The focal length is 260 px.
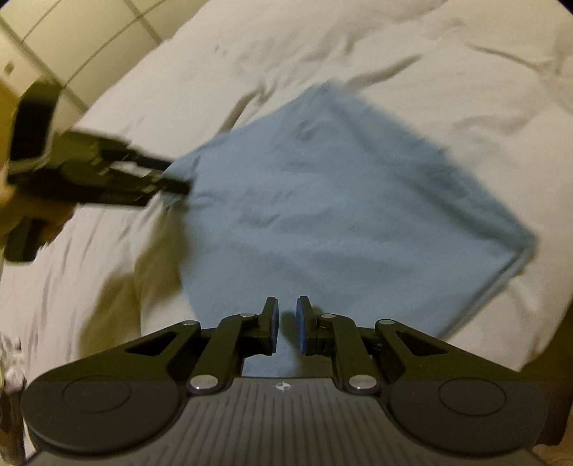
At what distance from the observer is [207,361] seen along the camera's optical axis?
0.210ft

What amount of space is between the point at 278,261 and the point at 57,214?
0.215m

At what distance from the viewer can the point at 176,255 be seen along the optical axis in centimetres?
23.6

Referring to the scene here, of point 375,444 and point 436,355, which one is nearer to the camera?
point 375,444

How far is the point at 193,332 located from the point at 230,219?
15.0 centimetres

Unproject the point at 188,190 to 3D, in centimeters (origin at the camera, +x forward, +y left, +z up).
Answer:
(23.6, 8.8, 4.9)

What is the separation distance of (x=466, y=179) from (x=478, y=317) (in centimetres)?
9.7

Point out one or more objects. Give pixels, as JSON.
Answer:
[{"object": "white bedding", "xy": [358, 46]}]

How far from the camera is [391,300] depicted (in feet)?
0.498

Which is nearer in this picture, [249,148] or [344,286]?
[344,286]

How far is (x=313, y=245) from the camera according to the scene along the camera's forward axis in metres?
0.184

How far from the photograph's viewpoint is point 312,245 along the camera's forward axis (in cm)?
18.4

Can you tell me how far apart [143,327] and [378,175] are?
0.248 meters

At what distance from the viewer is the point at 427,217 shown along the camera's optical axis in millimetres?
161

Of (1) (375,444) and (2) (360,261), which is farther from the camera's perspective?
(2) (360,261)

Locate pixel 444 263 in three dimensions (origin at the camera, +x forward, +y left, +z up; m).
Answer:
(0.146, -0.103, -0.013)

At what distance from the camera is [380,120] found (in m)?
0.202

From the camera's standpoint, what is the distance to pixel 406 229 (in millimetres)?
165
